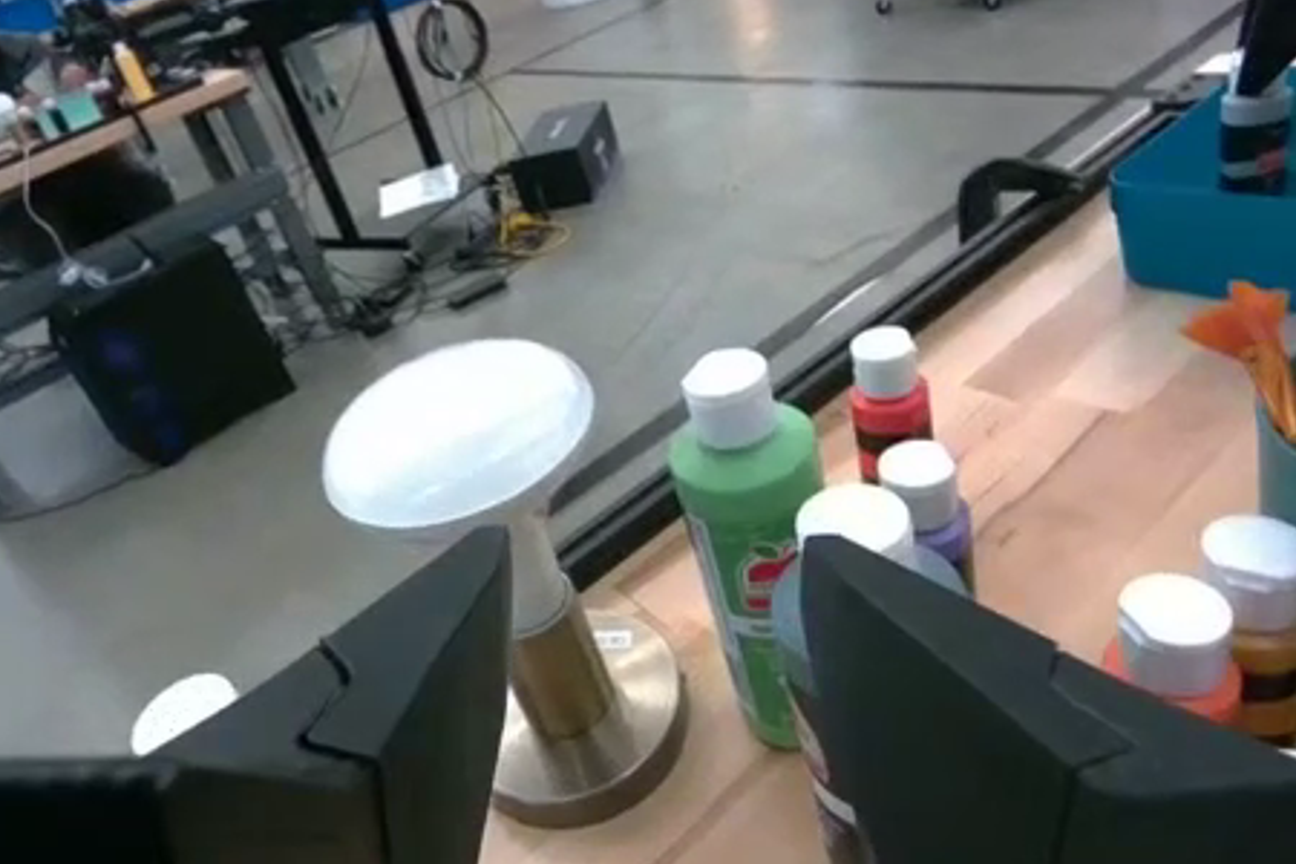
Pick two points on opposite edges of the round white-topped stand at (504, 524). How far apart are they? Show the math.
Real size ≈ 18.9 cm
Edges: (415, 361), (650, 790)
Apparent size = sqrt((650 - 415)^2 + (790 - 361)^2) = 489 px
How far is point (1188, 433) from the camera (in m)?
0.441
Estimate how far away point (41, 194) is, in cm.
264.8
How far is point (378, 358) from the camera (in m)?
2.770
